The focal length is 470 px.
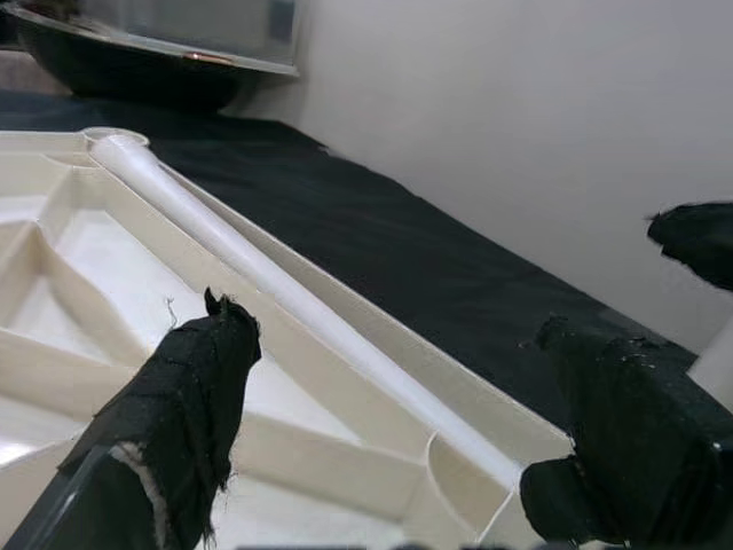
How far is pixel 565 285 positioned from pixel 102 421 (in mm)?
514

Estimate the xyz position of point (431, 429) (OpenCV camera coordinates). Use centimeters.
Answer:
(2.5, 6.9, 21.1)

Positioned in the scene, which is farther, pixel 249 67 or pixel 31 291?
pixel 249 67

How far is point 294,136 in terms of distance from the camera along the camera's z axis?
0.770 metres

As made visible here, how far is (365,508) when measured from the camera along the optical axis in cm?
19.6

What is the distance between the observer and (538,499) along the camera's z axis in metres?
0.090

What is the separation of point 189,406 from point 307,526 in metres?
0.140

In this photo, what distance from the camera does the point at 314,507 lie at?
192 mm

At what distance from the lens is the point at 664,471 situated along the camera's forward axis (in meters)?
0.068

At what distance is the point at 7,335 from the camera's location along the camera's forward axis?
185 mm

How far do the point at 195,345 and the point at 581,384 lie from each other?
0.231 feet

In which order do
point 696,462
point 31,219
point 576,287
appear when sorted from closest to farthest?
1. point 696,462
2. point 31,219
3. point 576,287

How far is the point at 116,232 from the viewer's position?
32.8 cm

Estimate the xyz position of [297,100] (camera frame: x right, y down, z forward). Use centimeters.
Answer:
(-13.2, -29.8, 80.3)

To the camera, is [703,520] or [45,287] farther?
[45,287]

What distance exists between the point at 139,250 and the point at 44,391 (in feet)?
0.460

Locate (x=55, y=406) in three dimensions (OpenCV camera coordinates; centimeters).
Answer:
(-13.3, 5.5, 19.4)

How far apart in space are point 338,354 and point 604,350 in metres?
0.171

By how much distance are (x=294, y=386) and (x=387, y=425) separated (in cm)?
5.6

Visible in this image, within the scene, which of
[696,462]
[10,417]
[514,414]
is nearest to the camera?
[696,462]

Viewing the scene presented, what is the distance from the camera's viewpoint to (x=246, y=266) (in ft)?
0.942

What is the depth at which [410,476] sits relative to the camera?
0.635 feet

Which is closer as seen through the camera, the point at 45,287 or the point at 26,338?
the point at 26,338
